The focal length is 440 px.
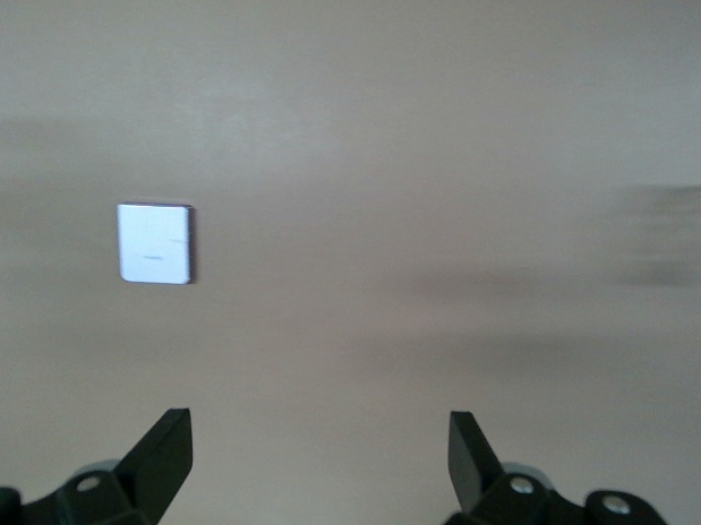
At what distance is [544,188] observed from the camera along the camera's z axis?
0.445 meters

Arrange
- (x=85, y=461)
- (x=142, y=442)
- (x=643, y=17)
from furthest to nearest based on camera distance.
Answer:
(x=85, y=461), (x=643, y=17), (x=142, y=442)

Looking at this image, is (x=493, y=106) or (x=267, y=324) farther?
(x=267, y=324)

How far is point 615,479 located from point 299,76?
1.869ft

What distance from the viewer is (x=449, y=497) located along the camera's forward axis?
0.519 m

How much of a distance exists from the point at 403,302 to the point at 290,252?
0.135 meters

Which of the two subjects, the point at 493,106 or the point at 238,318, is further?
the point at 238,318

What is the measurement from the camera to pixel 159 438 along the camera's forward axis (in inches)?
5.02

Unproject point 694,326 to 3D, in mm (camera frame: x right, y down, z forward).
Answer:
(367, 68, 460)

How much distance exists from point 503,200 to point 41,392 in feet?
1.918

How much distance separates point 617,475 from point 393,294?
0.337 metres

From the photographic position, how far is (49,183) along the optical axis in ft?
1.583

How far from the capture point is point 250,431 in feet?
1.710

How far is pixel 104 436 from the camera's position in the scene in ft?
1.762

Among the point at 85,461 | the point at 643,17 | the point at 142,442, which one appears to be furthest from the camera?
the point at 85,461

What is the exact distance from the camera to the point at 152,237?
48.2cm

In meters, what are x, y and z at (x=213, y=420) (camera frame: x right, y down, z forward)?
(-0.164, 0.189, 0.522)

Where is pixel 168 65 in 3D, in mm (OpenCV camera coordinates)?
(-188, -204, 450)

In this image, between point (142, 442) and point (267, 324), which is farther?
point (267, 324)

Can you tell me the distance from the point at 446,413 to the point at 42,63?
0.580 meters

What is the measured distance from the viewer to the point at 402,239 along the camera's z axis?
18.33 inches

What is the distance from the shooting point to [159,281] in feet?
1.615

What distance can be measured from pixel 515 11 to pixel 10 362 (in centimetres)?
68.4
